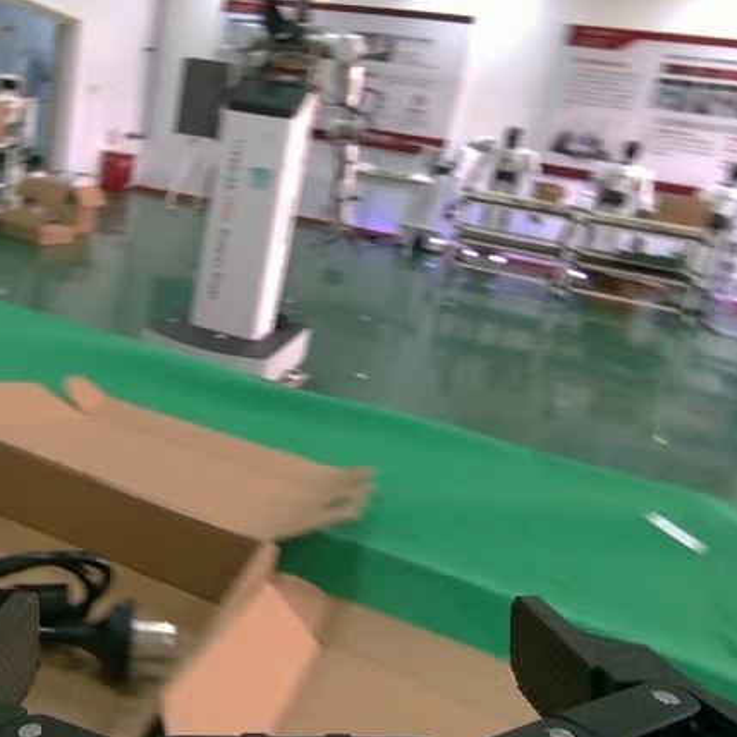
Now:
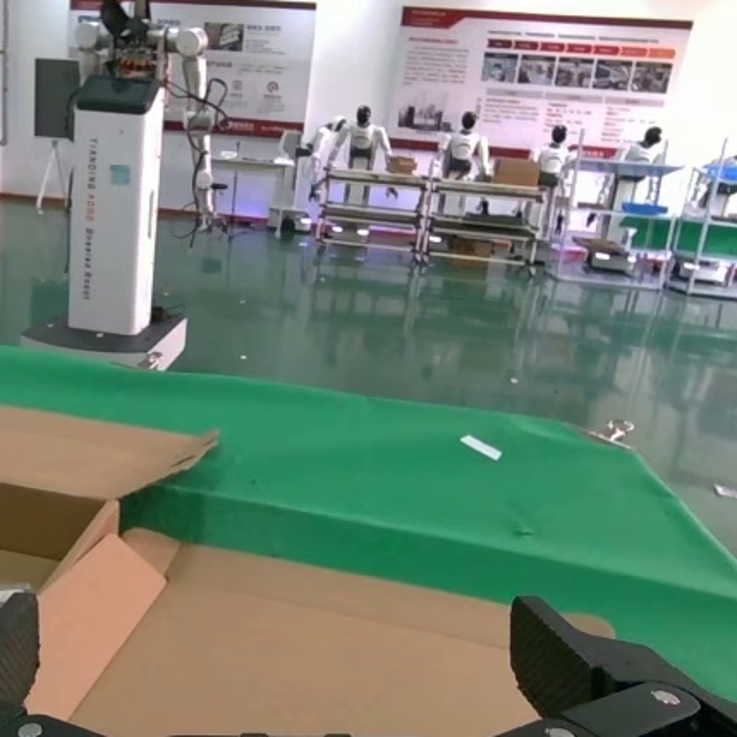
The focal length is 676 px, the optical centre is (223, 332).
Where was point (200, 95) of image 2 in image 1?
[350, 103]
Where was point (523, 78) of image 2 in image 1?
[700, 108]
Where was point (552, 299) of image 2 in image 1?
[707, 354]
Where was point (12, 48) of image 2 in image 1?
[164, 47]
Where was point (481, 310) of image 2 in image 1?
[622, 356]
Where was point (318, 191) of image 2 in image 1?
[454, 212]
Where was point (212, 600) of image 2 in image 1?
[371, 677]
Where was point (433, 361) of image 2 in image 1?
[559, 404]
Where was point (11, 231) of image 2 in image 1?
[142, 222]
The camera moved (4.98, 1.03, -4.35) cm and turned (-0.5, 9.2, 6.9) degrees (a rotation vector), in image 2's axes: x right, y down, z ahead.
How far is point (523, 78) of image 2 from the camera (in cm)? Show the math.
Match in image 1: (700, 108)
Lens distortion: too large to triangulate
Depth by eye ≈ 595.0 cm
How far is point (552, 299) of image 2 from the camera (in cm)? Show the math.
Match in image 1: (707, 354)
Lens distortion: too large to triangulate
Depth by eye ≈ 488.6 cm
